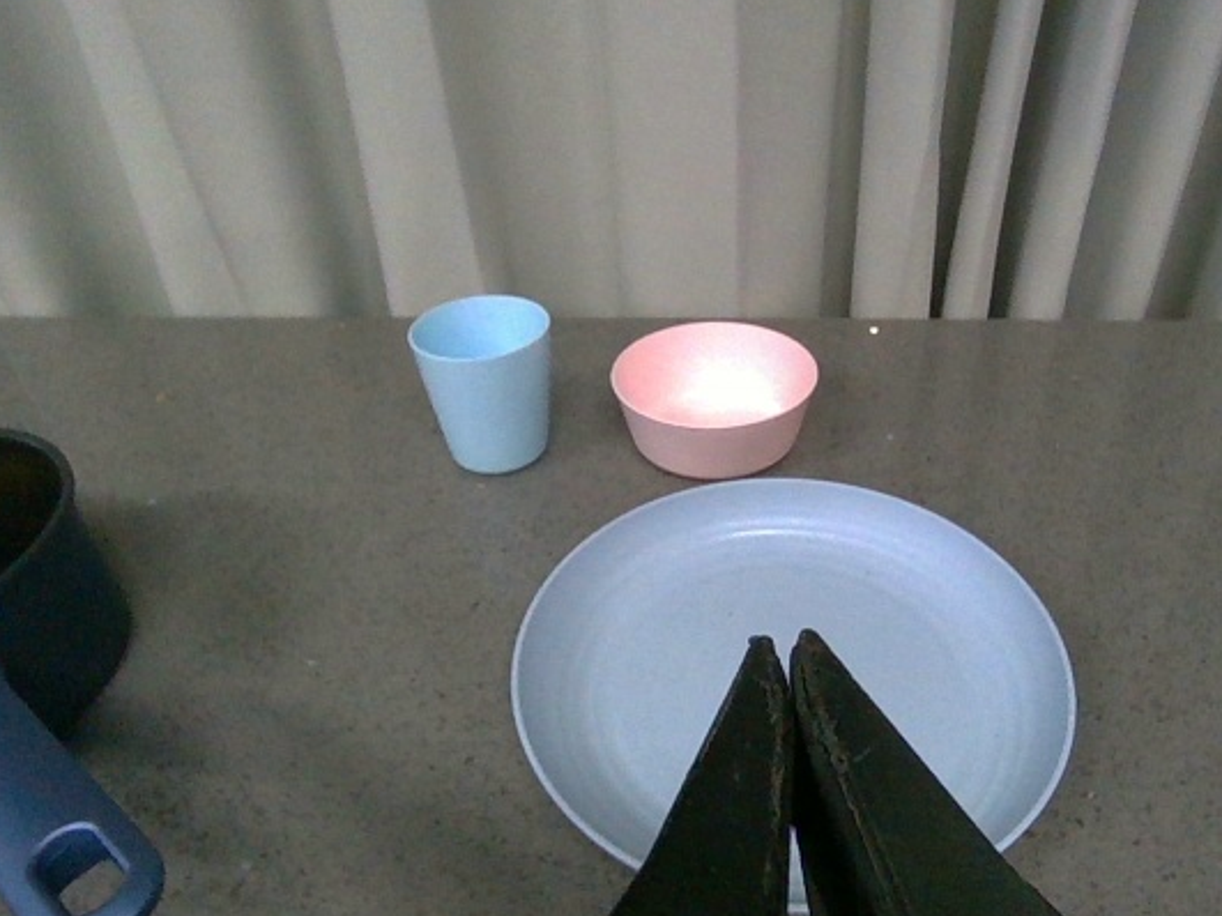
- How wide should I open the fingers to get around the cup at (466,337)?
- Approx. 0.065 m
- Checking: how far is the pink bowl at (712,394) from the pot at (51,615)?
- Approx. 0.352 m
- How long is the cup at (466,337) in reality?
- Approx. 0.100 m
